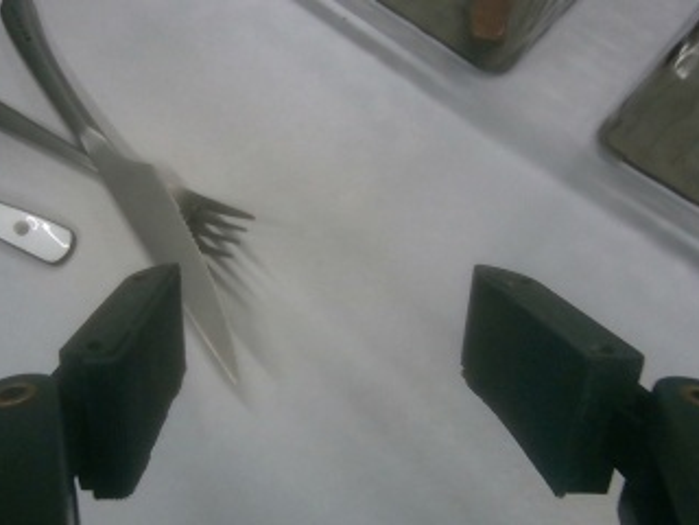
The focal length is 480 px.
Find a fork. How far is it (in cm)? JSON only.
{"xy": [212, 230], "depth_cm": 19.9}
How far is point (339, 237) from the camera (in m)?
0.19
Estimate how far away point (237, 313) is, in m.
0.19
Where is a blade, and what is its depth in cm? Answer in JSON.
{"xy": [138, 191], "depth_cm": 19.6}
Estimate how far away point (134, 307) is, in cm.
8.1
